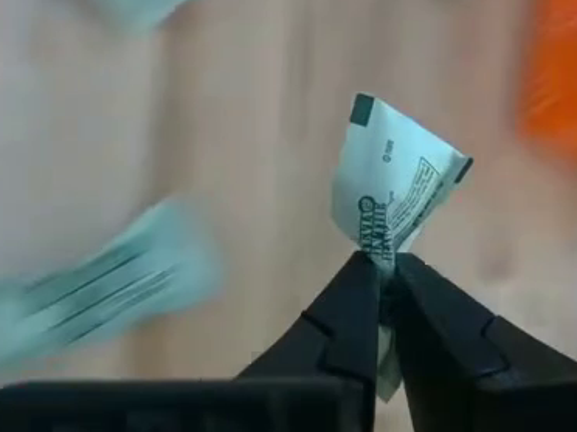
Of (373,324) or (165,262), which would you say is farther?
(165,262)

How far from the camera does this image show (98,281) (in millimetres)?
144

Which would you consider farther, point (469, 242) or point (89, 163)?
point (469, 242)

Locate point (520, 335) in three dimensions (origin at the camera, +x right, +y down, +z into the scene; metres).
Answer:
(0.032, 0.017, 0.067)

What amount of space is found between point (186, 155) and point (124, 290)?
0.145ft

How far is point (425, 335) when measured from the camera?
3.03 inches

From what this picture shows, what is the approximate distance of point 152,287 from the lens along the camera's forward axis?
0.147 metres

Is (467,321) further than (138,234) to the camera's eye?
No

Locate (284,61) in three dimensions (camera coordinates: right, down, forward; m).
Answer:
(-0.001, -0.054, 0.174)

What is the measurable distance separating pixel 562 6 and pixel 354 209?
146 millimetres

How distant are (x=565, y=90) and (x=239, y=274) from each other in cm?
12.7

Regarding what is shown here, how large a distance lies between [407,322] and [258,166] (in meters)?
0.090

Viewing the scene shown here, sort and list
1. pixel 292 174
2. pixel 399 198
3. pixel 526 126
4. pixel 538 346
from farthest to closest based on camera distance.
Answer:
pixel 526 126 → pixel 292 174 → pixel 399 198 → pixel 538 346

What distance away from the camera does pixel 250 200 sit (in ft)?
0.539

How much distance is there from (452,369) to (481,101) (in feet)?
0.505

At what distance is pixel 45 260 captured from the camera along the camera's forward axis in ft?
0.485

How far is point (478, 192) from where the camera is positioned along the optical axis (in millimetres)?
186

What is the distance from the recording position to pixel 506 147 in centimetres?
19.2

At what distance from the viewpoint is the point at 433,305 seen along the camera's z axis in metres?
0.079

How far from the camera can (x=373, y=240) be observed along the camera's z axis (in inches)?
3.99

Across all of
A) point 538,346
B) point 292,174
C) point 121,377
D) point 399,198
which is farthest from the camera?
point 292,174

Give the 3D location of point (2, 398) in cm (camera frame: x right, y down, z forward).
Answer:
(-2.0, 1.3, 3.8)

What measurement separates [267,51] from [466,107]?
0.080m
